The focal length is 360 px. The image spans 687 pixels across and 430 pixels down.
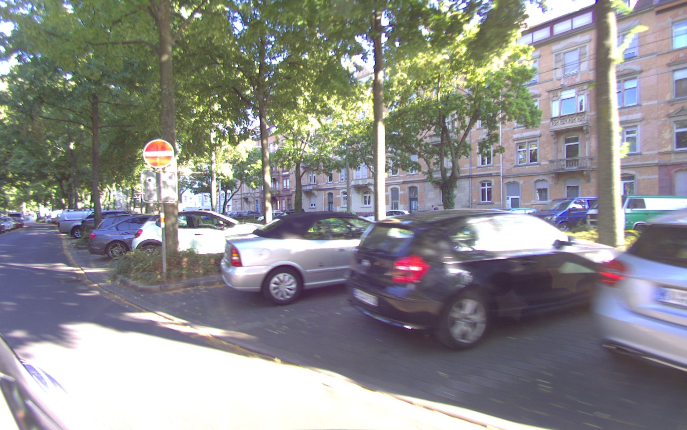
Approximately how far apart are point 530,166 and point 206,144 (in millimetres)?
29708

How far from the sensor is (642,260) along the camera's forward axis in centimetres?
285

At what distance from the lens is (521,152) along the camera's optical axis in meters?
34.0

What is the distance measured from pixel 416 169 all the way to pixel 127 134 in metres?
20.3

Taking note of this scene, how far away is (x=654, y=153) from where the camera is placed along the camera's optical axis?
26287 mm

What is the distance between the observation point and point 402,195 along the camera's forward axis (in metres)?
44.3

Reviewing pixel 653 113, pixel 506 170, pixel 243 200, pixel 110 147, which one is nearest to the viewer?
pixel 110 147

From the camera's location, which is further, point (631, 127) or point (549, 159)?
point (549, 159)

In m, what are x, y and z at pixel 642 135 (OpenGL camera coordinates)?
(22.84, 5.66, -26.77)

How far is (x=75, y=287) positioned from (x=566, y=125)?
34.3 meters

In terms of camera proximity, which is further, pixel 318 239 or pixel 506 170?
pixel 506 170

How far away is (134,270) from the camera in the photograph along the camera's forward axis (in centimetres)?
797

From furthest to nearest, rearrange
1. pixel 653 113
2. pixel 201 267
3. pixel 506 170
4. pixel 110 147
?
pixel 506 170 → pixel 653 113 → pixel 110 147 → pixel 201 267

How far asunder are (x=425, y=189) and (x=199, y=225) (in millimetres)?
33562

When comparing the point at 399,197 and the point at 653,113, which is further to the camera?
the point at 399,197

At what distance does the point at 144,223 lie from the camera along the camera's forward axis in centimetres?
1002

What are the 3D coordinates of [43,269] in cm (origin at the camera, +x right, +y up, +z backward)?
(-906, -165, -1097)

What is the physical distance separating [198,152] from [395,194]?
112 ft

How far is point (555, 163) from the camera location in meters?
31.0

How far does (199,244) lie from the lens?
9986mm

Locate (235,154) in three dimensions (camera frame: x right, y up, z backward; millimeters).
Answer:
(-14065, 7840, -48852)

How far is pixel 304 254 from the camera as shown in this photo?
5.62 m

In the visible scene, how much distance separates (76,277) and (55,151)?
24669mm
